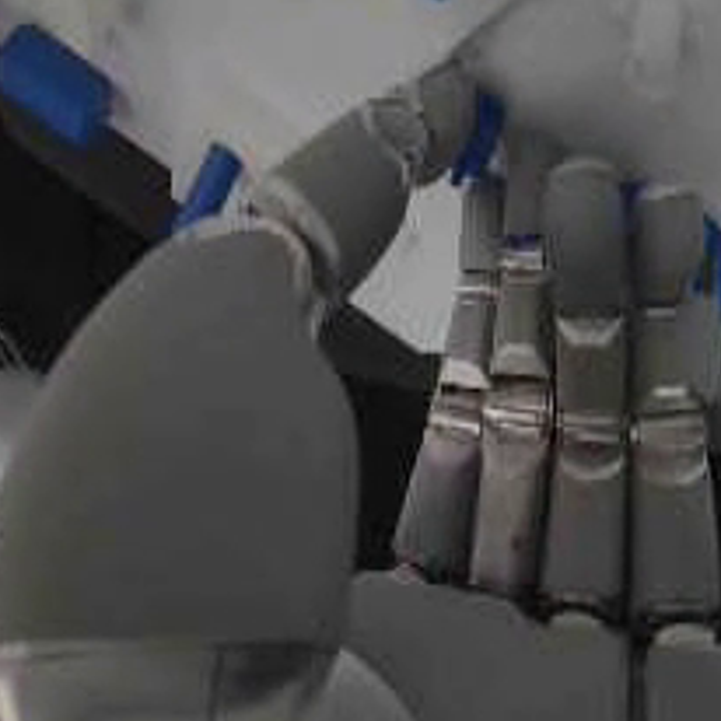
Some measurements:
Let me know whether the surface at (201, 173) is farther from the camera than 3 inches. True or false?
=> true
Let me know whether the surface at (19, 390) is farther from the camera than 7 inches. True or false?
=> true
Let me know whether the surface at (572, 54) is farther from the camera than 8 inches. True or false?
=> false
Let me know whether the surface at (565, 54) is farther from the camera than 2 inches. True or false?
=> true
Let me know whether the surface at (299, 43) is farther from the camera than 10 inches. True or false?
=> false
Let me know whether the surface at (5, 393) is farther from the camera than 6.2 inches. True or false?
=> true
